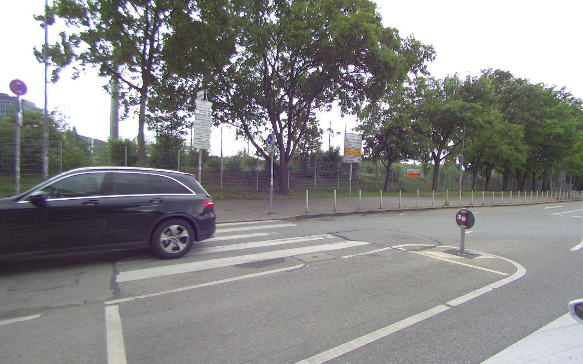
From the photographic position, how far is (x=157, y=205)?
540 centimetres

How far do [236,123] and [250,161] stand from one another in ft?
12.8

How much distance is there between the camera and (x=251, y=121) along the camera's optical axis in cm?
2119

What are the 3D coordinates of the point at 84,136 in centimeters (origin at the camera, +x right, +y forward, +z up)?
(-1170, 1674, 254)

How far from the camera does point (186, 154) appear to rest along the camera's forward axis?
21149 mm

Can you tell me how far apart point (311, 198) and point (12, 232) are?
1404cm

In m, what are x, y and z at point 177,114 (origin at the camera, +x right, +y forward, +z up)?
(-7.23, 18.62, 4.18)

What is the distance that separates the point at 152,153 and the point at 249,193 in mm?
6248

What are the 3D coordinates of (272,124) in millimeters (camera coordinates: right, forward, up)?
(-1289, 17993, 3458)

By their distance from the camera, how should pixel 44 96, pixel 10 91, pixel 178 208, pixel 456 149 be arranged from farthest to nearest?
pixel 456 149 → pixel 44 96 → pixel 10 91 → pixel 178 208

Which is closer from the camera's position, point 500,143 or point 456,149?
point 500,143

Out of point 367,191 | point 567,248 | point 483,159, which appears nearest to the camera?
point 567,248

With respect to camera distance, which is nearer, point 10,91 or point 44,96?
point 10,91

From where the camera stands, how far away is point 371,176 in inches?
1238

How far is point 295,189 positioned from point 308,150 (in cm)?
467

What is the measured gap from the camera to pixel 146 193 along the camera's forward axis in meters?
5.33

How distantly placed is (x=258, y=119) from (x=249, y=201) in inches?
380

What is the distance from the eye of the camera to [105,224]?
16.2ft

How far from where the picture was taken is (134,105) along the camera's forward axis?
15055mm

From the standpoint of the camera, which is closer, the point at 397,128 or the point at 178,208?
the point at 178,208

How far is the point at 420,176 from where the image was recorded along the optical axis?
126ft

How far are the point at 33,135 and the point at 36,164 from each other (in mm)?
1445

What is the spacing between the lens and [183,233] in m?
5.71
